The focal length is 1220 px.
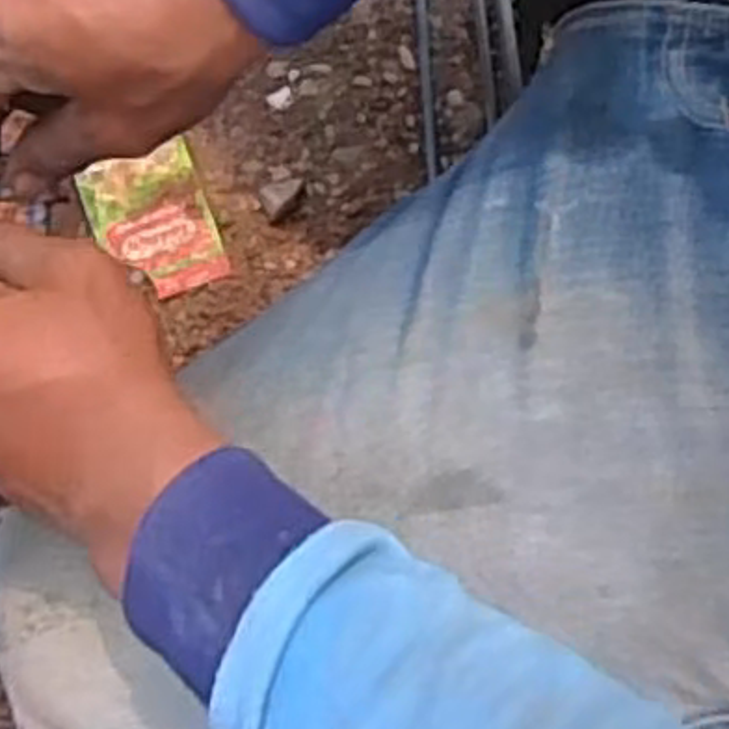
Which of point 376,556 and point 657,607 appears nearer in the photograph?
point 376,556

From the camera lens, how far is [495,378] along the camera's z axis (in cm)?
39.4

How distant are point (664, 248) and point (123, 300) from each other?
6.79 inches

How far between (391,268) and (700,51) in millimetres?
128

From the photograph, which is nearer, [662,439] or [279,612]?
[279,612]

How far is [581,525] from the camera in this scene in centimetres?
38.9

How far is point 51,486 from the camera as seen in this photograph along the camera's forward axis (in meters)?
0.379

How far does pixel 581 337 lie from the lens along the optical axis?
39.0 cm

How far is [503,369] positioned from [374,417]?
0.046 metres

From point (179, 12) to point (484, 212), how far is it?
0.412 ft

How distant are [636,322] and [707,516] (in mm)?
61

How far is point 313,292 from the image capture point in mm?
447

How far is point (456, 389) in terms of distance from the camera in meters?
0.398

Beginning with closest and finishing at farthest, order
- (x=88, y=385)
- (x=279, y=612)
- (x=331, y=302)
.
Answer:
1. (x=279, y=612)
2. (x=88, y=385)
3. (x=331, y=302)

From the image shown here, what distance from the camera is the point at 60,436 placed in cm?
37.0

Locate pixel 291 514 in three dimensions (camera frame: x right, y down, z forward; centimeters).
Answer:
(-2.0, 4.0, 35.2)

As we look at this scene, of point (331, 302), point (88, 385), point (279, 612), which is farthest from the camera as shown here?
point (331, 302)

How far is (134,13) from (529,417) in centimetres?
17.2

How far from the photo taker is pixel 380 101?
69.7 cm

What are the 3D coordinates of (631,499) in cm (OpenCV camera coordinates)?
(8.1, 4.0, 38.4)

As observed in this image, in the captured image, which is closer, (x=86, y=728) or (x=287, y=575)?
(x=287, y=575)

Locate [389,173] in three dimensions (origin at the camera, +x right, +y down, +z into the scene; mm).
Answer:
(14, -110, 696)

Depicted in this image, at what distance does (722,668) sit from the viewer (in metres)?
0.408
